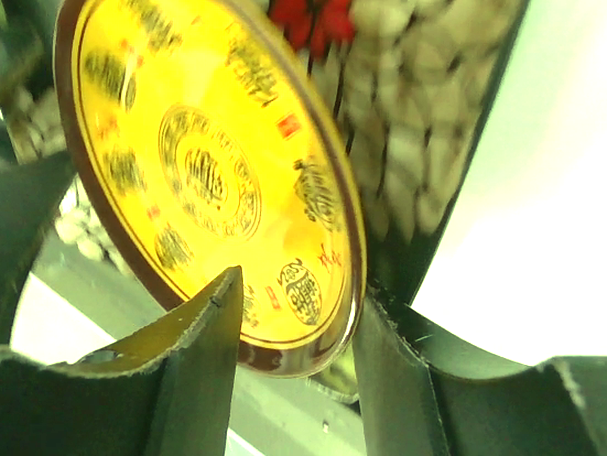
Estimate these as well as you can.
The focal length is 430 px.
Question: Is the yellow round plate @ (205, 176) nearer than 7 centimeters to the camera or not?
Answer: No.

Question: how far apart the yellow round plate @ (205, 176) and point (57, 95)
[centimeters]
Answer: Around 7 centimeters.

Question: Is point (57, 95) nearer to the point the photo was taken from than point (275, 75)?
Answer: No.

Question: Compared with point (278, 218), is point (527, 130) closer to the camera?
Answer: Yes.

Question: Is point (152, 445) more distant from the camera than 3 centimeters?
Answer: Yes.

